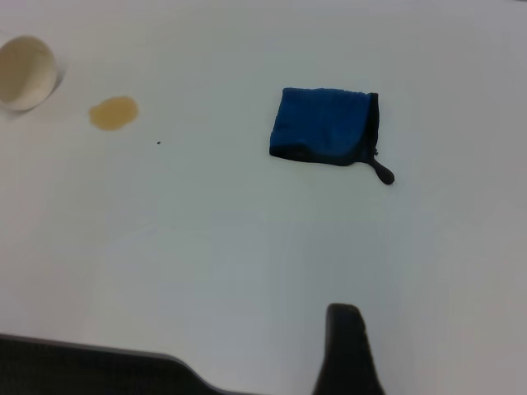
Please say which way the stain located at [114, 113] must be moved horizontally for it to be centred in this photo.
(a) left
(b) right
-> b
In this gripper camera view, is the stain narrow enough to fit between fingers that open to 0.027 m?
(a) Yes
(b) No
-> b
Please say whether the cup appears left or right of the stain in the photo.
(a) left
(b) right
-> a
